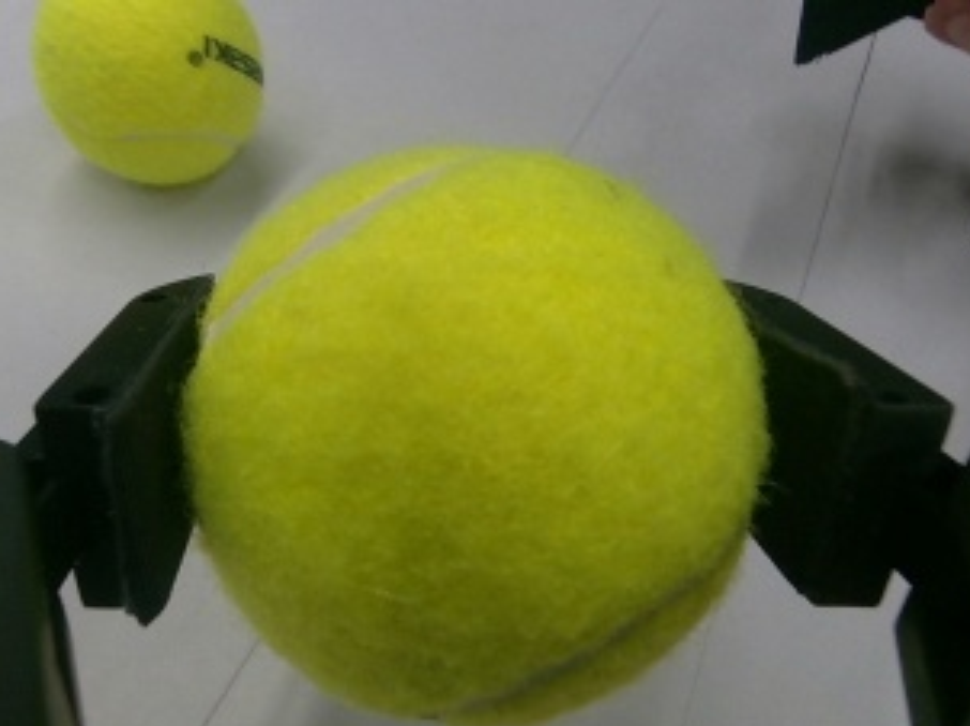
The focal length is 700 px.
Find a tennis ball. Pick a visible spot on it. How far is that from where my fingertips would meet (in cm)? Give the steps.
Where the fingertips would meet: at (438, 355), depth ≈ 10.8 cm
Tennis ball: at (476, 422), depth ≈ 7.1 cm
Forward = object depth − fingertip depth = 7.1 − 10.8 = -3.7 cm
Right of the fingertips ≈ 0.2 cm
Down from the fingertips ≈ 0.8 cm
Total distance = √(forward² + right² + down²) = √((-3.7)² + 0.2² + 0.8²) = 3.8 cm
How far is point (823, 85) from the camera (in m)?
0.30
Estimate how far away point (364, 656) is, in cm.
7.8
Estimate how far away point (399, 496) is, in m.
0.07
